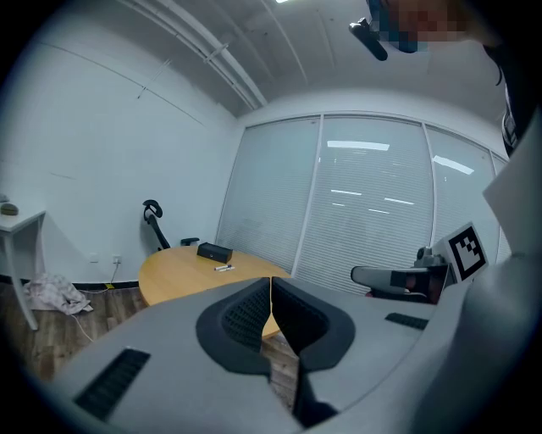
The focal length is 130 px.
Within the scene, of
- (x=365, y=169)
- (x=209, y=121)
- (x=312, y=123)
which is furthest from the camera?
(x=209, y=121)

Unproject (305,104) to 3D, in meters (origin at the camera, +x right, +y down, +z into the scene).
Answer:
(0.462, -1.521, 1.392)

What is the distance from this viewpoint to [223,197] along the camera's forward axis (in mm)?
1803

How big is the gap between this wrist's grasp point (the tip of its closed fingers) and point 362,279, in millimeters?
122

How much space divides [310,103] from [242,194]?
1557 mm

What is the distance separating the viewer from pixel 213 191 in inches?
75.70

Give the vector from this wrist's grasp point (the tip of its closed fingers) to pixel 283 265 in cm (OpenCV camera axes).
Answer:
(11.6, 47.0, 117.4)

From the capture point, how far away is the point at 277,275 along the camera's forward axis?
3.223 feet

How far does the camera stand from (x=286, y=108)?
1.52m

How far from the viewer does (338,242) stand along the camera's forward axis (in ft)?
3.46

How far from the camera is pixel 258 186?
1.55 metres

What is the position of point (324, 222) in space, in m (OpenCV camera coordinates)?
(0.496, 0.062, 1.137)

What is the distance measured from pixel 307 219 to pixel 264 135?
1331 mm

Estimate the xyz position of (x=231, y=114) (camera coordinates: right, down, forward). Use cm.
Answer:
(-70.2, -179.8, 185.1)

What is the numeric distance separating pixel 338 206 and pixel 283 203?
562 mm

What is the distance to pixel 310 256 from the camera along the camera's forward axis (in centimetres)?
115.6

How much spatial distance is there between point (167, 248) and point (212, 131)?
1753mm

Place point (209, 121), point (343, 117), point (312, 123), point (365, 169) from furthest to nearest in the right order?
1. point (209, 121)
2. point (312, 123)
3. point (343, 117)
4. point (365, 169)

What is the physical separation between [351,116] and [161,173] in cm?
232.7

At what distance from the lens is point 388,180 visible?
89.6 centimetres

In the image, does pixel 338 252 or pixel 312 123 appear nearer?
pixel 338 252

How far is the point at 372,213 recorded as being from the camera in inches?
37.31

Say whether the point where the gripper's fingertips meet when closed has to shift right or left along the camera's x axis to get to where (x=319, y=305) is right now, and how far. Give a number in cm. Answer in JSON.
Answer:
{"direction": "right", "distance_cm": 1.7}

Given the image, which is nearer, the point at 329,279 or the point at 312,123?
the point at 329,279

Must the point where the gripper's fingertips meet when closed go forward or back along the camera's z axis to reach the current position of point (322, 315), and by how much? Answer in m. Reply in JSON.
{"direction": "back", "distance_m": 0.057}

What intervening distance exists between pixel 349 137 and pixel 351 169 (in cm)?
37.7

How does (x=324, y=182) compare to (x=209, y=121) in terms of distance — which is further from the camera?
(x=209, y=121)
